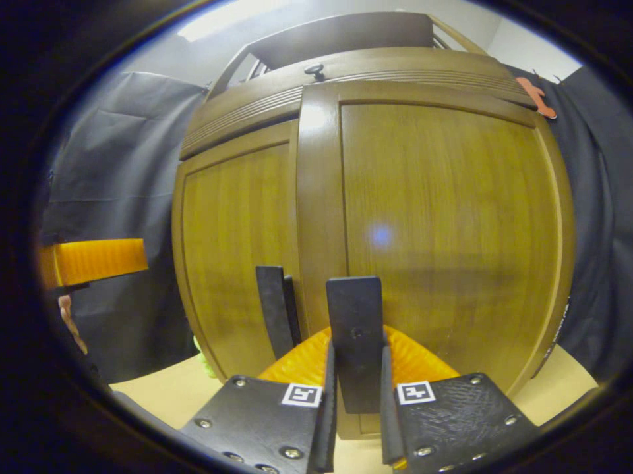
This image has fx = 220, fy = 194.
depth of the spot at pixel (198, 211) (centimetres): 21.3
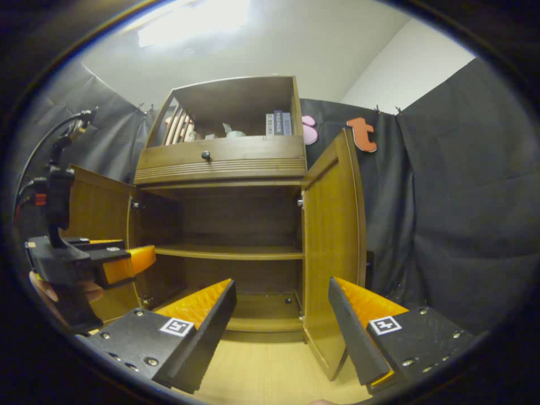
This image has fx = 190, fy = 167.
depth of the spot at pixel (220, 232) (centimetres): 78.2
